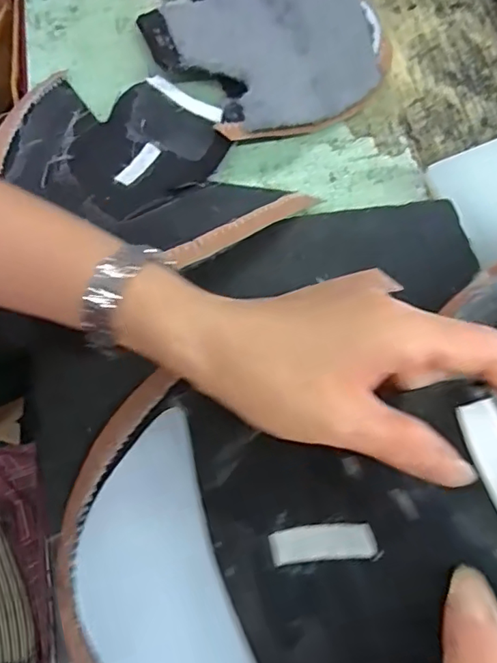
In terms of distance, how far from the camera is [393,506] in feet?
0.774

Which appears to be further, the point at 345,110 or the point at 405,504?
the point at 345,110

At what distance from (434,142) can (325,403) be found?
34.5 cm

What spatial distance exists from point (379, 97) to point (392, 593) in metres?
0.384

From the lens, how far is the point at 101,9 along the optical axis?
454 mm

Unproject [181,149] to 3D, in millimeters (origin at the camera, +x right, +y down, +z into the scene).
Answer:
(-57, -148, 401)

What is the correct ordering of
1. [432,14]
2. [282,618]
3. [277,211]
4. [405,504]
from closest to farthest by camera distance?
[405,504], [282,618], [277,211], [432,14]

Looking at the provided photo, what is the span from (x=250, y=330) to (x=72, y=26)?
0.401 metres

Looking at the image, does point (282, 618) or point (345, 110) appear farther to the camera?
point (345, 110)

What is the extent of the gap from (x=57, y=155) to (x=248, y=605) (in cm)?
32.1

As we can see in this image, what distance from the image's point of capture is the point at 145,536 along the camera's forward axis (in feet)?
0.928

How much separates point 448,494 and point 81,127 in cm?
35.4

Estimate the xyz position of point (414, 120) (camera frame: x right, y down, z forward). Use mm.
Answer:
(134, -185, 463)

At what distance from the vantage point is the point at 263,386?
0.201 metres

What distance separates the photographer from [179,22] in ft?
1.424

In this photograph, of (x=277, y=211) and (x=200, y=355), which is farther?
(x=277, y=211)

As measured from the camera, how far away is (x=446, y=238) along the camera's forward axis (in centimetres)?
40.5

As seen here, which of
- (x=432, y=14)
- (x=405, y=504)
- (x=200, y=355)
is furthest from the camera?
(x=432, y=14)

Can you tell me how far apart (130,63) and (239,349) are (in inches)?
13.54

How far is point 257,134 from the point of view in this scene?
0.401m

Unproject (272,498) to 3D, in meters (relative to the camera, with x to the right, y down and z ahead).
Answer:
(0.007, 0.076, 0.265)

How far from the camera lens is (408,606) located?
24.0 centimetres

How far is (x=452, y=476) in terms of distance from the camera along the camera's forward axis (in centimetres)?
22.0
